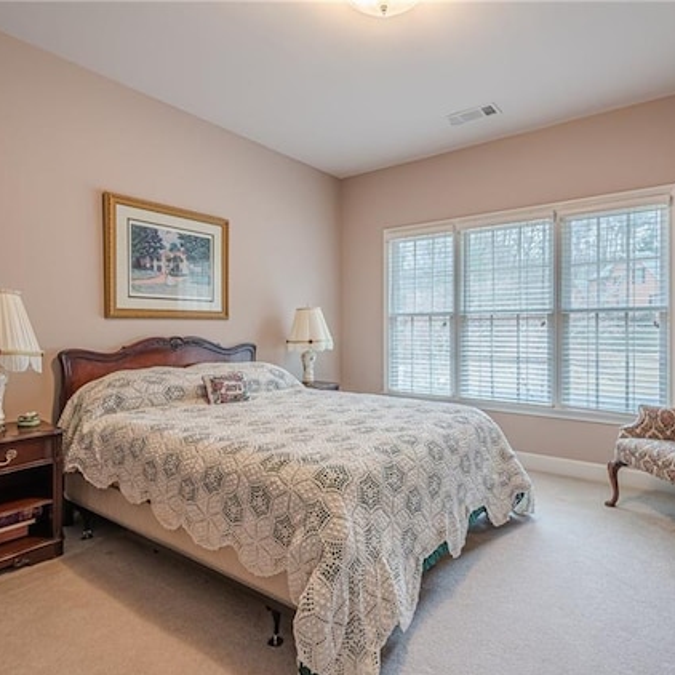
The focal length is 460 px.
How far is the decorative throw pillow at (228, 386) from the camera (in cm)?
317.6
